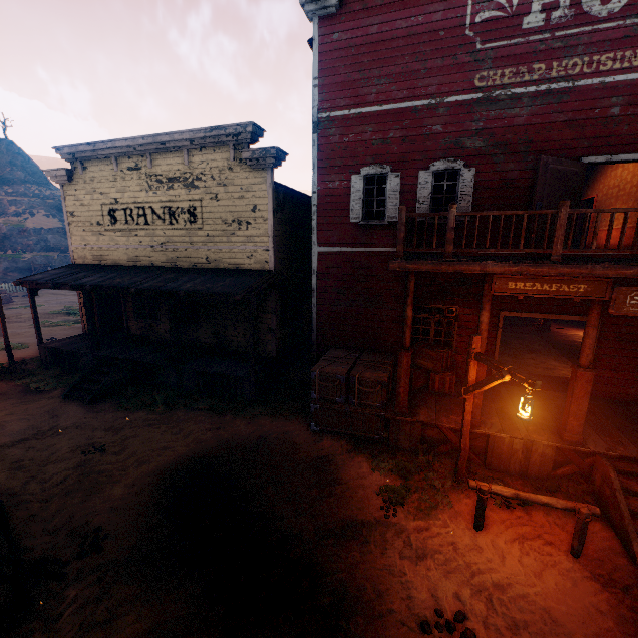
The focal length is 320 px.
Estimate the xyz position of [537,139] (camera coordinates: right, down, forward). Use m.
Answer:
(5.64, -4.62, 8.29)

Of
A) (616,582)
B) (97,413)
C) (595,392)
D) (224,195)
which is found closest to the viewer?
(616,582)

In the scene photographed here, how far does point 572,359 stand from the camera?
12177mm

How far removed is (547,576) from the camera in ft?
16.8

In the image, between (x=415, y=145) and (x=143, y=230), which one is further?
(x=143, y=230)

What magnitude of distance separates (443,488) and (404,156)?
28.7 ft

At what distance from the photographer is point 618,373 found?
28.8 feet

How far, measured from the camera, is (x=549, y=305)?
29.5ft

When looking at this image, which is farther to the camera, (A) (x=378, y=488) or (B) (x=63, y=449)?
(B) (x=63, y=449)

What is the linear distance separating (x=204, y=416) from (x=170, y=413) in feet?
3.78

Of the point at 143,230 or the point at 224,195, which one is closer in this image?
the point at 224,195

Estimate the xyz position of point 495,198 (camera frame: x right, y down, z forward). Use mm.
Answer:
(4865, -3334, 8868)

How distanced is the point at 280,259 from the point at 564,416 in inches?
370

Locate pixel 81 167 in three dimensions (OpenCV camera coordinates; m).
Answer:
(-9.71, -6.22, 13.15)

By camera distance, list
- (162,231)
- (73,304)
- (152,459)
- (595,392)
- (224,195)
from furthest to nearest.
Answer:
(73,304)
(162,231)
(224,195)
(595,392)
(152,459)

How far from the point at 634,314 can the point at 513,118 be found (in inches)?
228

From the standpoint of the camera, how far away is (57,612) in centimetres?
457

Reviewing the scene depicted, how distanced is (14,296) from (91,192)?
2602 cm

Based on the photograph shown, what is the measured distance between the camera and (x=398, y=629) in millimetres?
4403

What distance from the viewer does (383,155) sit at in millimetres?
9557

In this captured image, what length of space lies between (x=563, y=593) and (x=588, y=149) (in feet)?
31.0

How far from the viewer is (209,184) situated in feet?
37.7

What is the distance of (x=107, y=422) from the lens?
372 inches
